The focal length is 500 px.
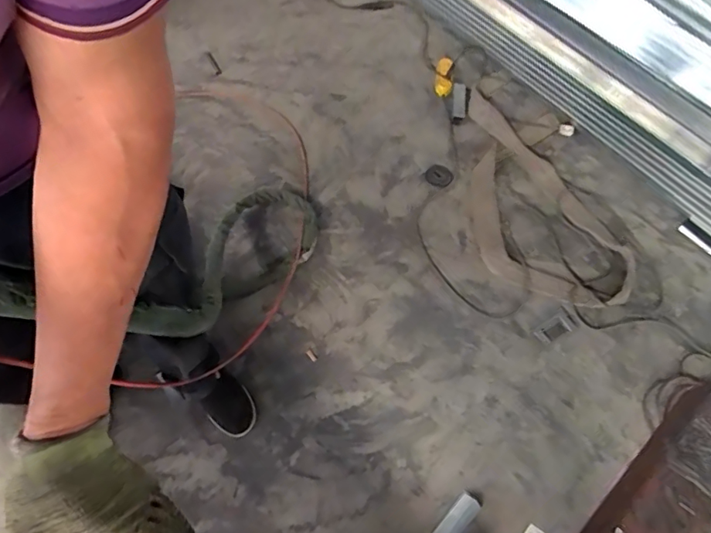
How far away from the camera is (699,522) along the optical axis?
58.4 cm

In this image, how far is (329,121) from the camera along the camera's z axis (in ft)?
5.495

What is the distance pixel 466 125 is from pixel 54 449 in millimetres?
1598

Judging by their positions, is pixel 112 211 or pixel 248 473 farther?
pixel 248 473

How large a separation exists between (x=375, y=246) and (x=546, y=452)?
69.9cm

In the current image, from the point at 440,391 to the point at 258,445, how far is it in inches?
19.09

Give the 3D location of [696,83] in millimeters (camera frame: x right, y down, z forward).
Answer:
(1012, -544, 1560)

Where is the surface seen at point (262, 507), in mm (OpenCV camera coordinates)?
(-219, 562, 1137)

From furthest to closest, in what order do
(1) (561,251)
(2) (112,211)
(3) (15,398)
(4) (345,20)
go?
(4) (345,20) > (1) (561,251) > (3) (15,398) > (2) (112,211)

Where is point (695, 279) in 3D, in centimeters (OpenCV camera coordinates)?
(95.7, 3.7, 146.5)

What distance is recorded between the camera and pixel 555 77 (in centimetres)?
161.0

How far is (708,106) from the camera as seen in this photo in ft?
5.249

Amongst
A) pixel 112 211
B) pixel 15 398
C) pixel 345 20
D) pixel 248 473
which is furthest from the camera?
pixel 345 20

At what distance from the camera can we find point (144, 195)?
351 millimetres

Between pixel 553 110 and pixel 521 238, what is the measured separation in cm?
50.5

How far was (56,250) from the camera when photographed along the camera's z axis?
1.138 ft

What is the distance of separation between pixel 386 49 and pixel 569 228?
2.938 feet

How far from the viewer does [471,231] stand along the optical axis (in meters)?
1.503

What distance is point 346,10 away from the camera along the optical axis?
1916mm

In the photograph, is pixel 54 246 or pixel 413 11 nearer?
pixel 54 246

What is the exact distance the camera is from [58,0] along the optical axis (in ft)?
0.807

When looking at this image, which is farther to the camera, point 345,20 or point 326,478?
point 345,20

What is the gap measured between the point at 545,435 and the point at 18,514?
1.209 m
